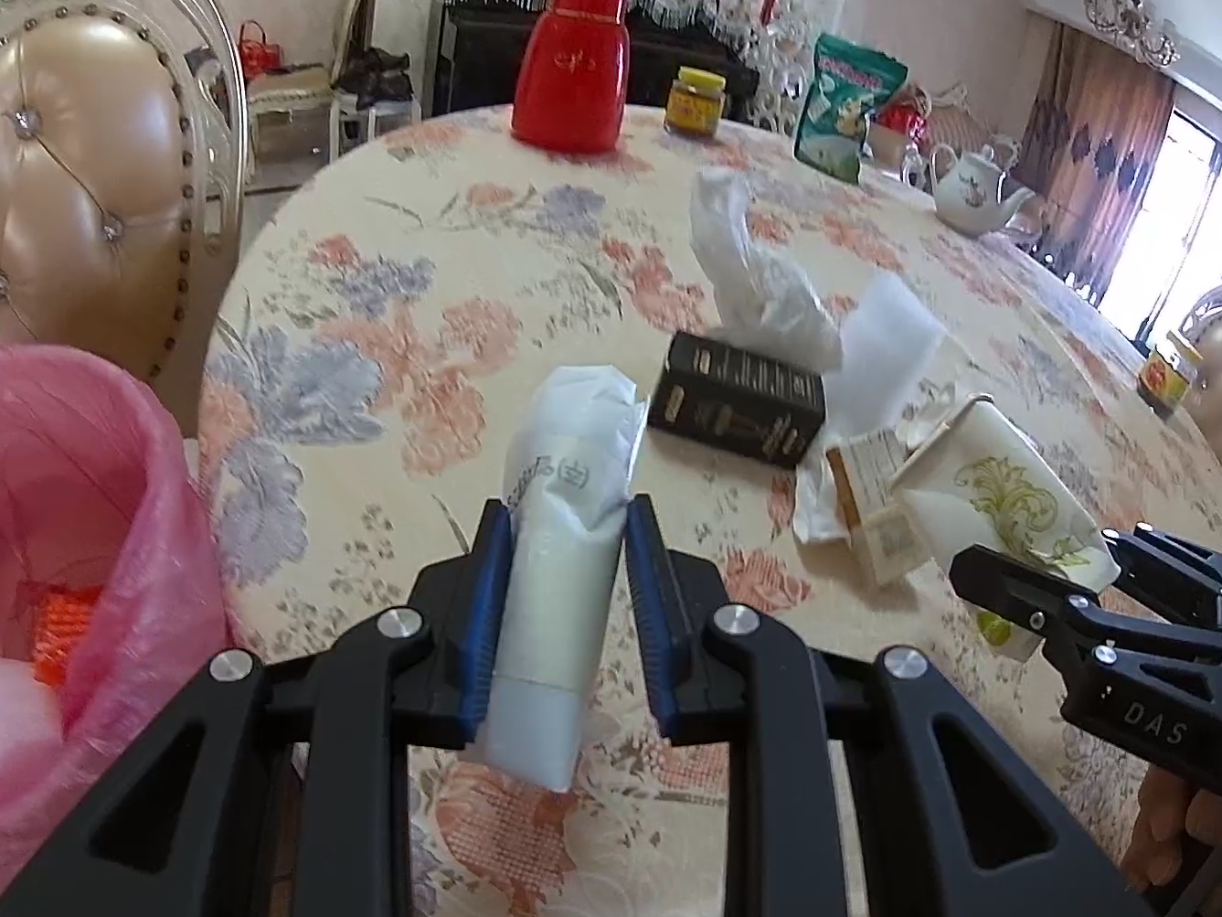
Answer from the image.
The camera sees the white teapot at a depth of seventy-five centimetres.
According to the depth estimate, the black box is twenty-six centimetres from the camera.
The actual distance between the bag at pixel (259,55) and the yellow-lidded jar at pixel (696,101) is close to three hundred thirty-five centimetres.
